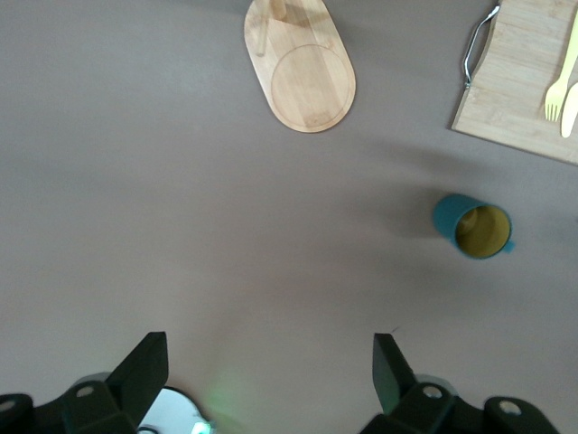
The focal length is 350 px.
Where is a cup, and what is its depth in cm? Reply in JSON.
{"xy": [474, 225], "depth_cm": 56.4}
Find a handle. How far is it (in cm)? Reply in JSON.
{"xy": [468, 76], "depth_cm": 52.1}
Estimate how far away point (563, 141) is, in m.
0.531
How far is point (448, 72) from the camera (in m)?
0.530
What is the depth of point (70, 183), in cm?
60.6
